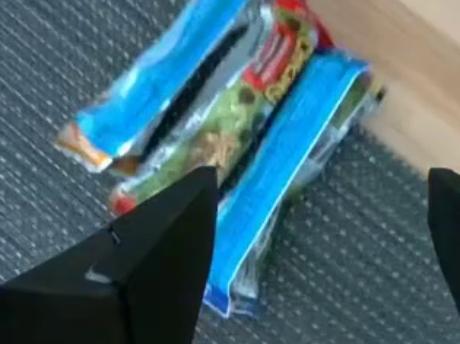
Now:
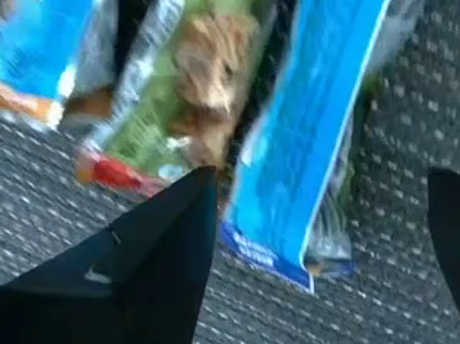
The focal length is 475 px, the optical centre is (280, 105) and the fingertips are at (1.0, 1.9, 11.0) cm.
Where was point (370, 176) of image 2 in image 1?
[279, 254]
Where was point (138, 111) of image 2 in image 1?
[156, 175]
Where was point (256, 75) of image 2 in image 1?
[230, 173]
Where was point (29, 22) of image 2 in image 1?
[117, 110]
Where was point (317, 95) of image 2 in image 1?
[261, 190]
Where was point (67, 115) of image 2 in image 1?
[108, 168]
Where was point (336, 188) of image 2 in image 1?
[257, 253]
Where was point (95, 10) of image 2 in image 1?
[157, 114]
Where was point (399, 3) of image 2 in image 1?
[315, 153]
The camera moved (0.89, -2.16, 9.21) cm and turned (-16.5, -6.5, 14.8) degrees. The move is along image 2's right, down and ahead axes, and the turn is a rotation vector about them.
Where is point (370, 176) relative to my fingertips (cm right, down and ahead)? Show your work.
Match in image 1: (279, 254)
Lens distortion: small
With the camera's turn undone = (279, 254) rotated by (16.5, 6.5, -14.8) degrees = (351, 103)
Shift in y = 103 - 176 = -73 px
Pixels from centre = 103 - 105 = -2 px
Depth = (focal length · move down - pixels from centre · move ahead) / shift = (475 · (-2.16) - (-2) · 9.21) / (-73) = (-1026 - (-18.42)) / (-73) = -1007.58 / (-73) = 13.8 cm
Right of the camera = (x - centre x) · depth / focal length = (370 - 280) · 13.8 / 475 = 2.6 cm
Down from the camera = (y - centre y) · depth / focal length = (176 - 105) · 13.8 / 475 = 2.1 cm
From the fingertips = (right, down, depth) - fingertips = (2.6, 2.1, 13.8) - (1.0, 1.9, 11.0) = (1.6, 0.2, 2.8) cm
Between the fingers? no
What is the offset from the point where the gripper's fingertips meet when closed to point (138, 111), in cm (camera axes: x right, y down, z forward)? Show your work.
Match in image 1: (156, 175)
Lens distortion: small
With the camera's turn undone = (156, 175) rotated by (16.5, 6.5, -14.8) degrees = (217, 60)
Shift in x = 217 - 138 = 79 px
Pixels from centre = 217 - 280 = -63 px
Depth = (focal length · move right - pixels from centre · move ahead) / shift = (475 · 0.89 - (-63) · 9.21) / 79 = (422.75 - (-580.23)) / 79 = 1002.98 / 79 = 12.7 cm
Right of the camera = (x - centre x) · depth / focal length = (138 - 280) · 12.7 / 475 = -3.8 cm
Down from the camera = (y - centre y) · depth / focal length = (111 - 105) · 12.7 / 475 = 0.2 cm
From the fingertips = (right, down, depth) - fingertips = (-3.8, 0.2, 12.7) - (1.0, 1.9, 11.0) = (-4.8, -1.7, 1.7) cm
Between the fingers? no
